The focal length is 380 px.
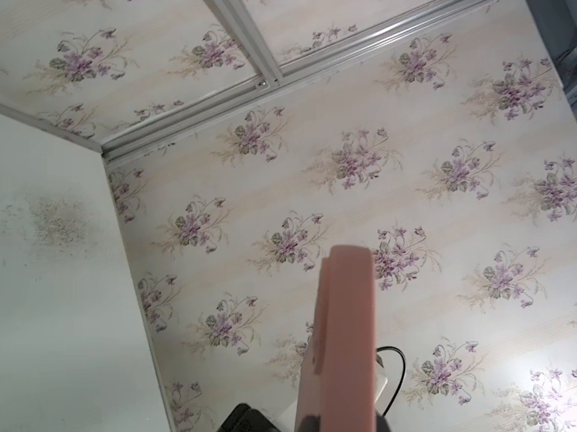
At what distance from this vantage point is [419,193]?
751mm

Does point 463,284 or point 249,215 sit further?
point 249,215

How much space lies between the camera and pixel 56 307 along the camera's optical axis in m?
0.603

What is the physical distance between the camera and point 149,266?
0.872 meters

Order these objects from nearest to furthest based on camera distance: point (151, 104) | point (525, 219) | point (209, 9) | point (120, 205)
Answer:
point (209, 9), point (525, 219), point (151, 104), point (120, 205)

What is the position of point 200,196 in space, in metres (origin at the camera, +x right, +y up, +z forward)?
(-0.185, 0.039, 0.863)

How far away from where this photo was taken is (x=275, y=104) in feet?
2.754

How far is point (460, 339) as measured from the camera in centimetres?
70.3

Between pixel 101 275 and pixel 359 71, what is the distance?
0.617 m

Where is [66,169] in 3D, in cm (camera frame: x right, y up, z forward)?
(-37.8, 7.6, 72.6)

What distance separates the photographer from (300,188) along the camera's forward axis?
812mm

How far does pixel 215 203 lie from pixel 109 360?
0.339 meters

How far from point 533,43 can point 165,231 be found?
34.09 inches

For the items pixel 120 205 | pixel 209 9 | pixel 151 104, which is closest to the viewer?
pixel 209 9

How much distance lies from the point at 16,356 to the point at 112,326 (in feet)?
0.564

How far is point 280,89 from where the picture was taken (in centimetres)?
83.3

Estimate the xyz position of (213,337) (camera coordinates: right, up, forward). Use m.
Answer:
(-0.150, -0.240, 0.824)

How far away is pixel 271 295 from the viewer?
805 mm

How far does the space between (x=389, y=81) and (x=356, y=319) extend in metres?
0.789

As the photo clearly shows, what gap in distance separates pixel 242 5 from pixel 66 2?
230mm

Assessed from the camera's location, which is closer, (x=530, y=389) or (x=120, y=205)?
(x=530, y=389)

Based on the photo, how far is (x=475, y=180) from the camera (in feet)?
2.383

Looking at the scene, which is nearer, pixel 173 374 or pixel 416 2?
pixel 416 2
